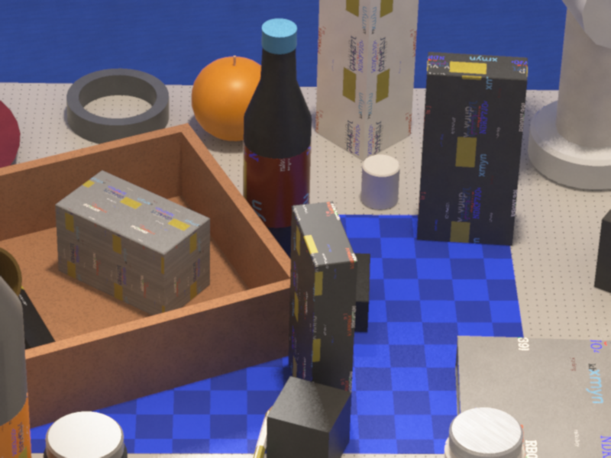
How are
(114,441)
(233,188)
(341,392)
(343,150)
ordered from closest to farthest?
(114,441), (341,392), (233,188), (343,150)

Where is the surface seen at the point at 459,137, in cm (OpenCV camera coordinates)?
(13.6, -8.2, 216.7)

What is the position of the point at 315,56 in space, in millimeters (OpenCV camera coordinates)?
(10, -178, 2534)

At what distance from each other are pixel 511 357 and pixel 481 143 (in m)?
0.218

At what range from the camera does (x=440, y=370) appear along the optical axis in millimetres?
2091

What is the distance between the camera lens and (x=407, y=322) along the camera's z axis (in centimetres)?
214.3

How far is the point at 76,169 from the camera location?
2211 millimetres

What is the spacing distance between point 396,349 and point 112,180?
296 mm

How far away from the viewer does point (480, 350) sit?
6.761ft

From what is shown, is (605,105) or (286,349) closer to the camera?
(286,349)

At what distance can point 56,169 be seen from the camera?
2201 millimetres

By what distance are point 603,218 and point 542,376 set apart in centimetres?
18.2

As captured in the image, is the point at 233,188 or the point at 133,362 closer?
the point at 133,362

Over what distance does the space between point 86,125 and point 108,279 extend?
0.808 feet

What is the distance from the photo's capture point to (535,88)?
100.76 inches

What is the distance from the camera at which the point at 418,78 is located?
2.551m

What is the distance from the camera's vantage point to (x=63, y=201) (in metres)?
2.143
